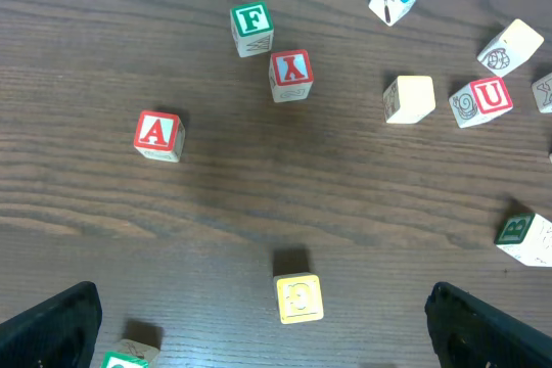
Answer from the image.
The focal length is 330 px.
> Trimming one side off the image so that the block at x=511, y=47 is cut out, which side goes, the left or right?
right
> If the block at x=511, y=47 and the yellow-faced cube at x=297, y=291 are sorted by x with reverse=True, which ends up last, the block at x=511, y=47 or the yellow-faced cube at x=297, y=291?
the yellow-faced cube
